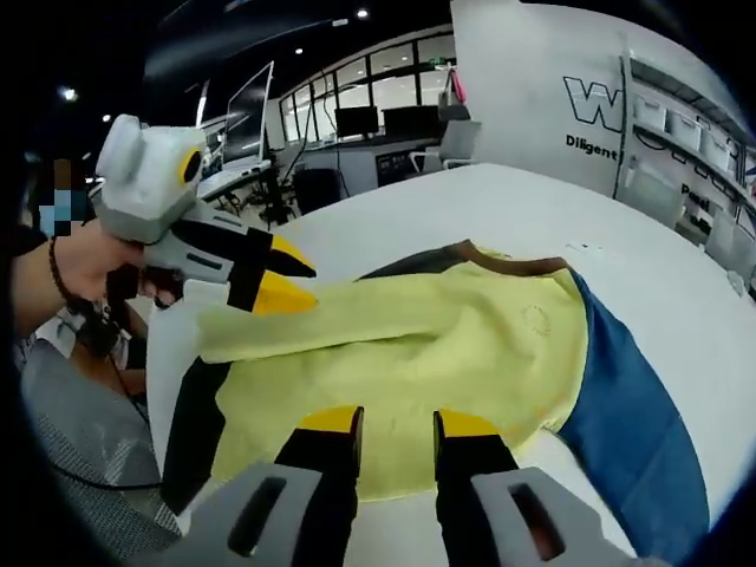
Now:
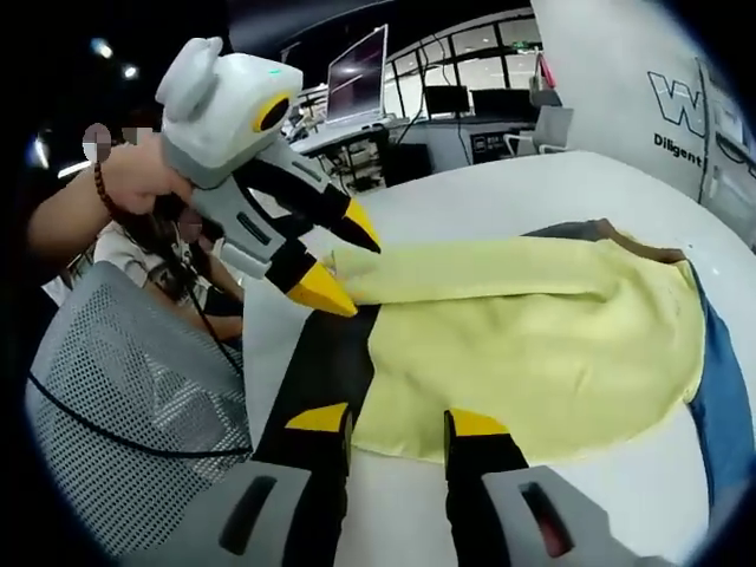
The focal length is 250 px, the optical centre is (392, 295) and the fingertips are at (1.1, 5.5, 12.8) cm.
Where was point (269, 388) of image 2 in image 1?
[163, 437]
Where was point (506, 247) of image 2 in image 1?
[342, 293]
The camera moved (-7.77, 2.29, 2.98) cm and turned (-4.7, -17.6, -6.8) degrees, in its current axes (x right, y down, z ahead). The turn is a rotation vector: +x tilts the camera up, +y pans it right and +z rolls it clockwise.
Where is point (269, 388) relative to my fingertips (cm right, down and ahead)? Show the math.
Same point in image 1: (163, 437)
Lens distortion: too large to triangulate
Estimated depth ~ 16.2 cm
Right of the camera ~ -9.2 cm
Down from the camera ~ 7.0 cm
Offset = (right, down, depth) - fingertips = (-9.2, 7.0, 16.2) - (1.1, 5.5, 12.8) = (-10.3, 1.5, 3.4) cm
Between the fingers? no
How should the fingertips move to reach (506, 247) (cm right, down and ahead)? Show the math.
Same point in image 1: (342, 293)
Lens distortion: too large to triangulate
Estimated depth ~ 21.5 cm
Right of the camera ~ 10.7 cm
Down from the camera ~ -4.5 cm
Offset = (right, down, depth) - fingertips = (10.7, -4.5, 21.5) - (1.1, 5.5, 12.8) = (9.6, -10.0, 8.7) cm
Between the fingers? no
